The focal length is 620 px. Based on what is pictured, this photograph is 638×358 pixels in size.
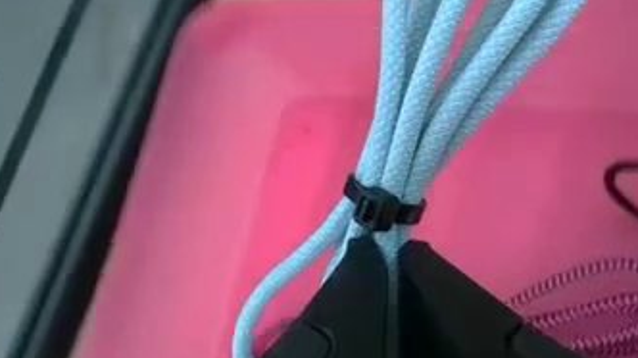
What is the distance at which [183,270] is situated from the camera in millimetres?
257

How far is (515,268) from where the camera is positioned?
23.0cm

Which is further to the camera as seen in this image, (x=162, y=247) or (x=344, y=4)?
(x=162, y=247)

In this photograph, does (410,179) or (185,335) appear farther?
(185,335)

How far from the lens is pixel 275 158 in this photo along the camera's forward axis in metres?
0.288

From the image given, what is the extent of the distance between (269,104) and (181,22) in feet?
0.275

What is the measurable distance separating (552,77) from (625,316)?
8.8 centimetres

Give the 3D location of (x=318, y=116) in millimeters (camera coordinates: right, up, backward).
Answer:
(-1, 29, -287)

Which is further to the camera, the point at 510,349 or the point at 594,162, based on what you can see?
the point at 594,162

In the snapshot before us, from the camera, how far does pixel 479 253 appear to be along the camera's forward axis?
0.780 feet

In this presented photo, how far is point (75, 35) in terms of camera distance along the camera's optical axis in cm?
183.5

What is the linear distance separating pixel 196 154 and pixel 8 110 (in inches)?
72.09

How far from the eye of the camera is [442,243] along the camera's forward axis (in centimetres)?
24.4

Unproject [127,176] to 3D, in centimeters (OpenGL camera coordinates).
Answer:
(-9.4, 0.2, -30.5)

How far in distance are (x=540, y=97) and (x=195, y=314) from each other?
166mm

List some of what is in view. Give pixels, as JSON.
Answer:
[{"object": "black tie", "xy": [383, 204]}, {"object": "dark red braided cord", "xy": [600, 301]}, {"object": "light silvery-blue coiled cord", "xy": [477, 24]}]

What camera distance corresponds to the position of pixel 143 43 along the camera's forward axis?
330 mm

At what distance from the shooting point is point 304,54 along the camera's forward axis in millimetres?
265
